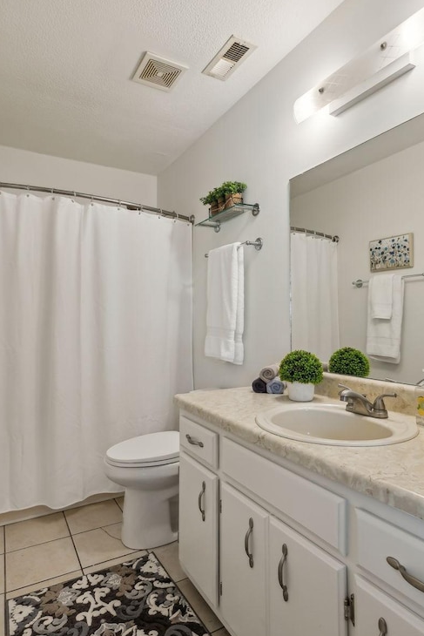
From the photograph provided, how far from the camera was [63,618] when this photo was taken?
140 centimetres

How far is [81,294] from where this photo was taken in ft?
7.56

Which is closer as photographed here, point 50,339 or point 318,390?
point 318,390

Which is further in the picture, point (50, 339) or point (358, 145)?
point (50, 339)

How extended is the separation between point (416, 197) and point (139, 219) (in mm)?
1706

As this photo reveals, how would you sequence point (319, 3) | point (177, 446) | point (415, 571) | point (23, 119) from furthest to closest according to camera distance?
point (23, 119), point (177, 446), point (319, 3), point (415, 571)

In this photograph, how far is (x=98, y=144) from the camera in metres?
2.72

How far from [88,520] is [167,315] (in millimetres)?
1369

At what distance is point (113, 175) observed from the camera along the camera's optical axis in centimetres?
314

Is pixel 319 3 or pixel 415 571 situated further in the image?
pixel 319 3

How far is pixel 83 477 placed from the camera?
2256 mm

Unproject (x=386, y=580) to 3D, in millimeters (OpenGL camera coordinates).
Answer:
(341, -517, -718)

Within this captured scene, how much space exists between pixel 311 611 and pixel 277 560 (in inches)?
5.7

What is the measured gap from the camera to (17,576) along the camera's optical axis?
65.2 inches

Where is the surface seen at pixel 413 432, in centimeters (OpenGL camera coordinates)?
(56, -32, -104)

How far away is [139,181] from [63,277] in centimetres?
137

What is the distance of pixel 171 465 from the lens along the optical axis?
1883 millimetres

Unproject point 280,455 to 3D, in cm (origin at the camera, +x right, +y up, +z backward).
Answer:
(18, -37, -99)

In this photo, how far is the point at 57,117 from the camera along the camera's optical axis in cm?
237

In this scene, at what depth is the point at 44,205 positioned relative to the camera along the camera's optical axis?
2.26 meters

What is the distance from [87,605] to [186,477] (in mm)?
651

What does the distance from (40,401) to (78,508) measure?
748 millimetres

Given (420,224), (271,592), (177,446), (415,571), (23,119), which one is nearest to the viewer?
(415,571)
